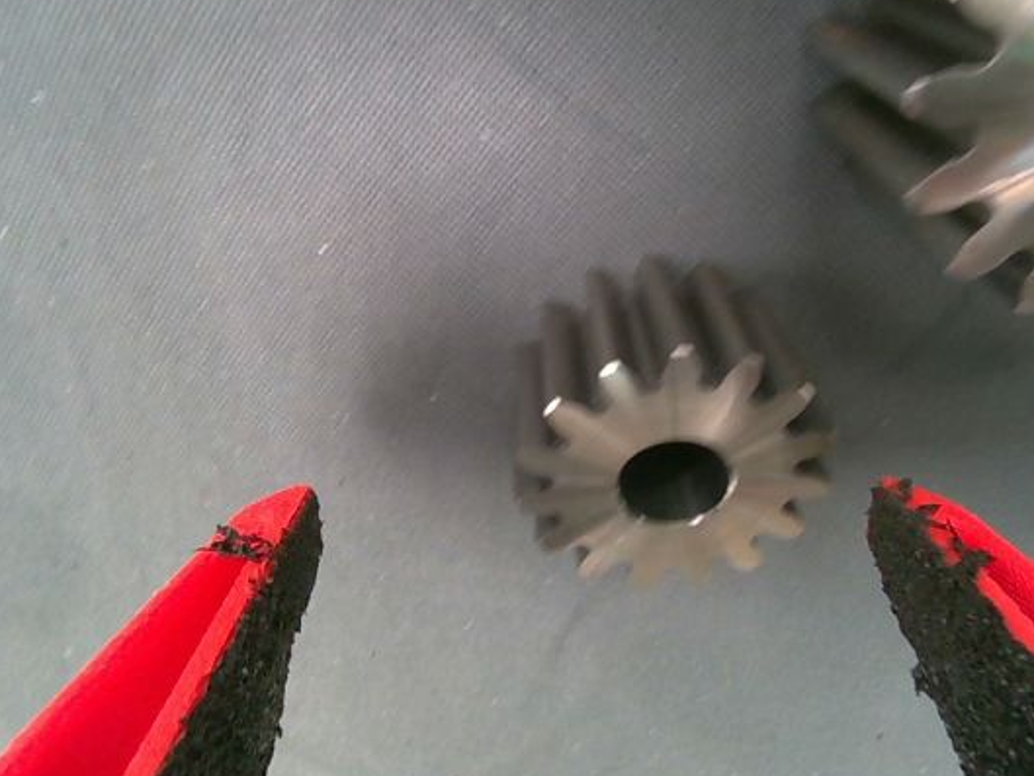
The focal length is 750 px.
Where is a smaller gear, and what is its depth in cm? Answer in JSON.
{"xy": [677, 421], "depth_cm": 9.5}
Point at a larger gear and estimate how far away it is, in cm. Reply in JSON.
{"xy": [993, 83], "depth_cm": 6.9}
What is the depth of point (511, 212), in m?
0.107
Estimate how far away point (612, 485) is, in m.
0.101
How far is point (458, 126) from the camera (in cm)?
10.0
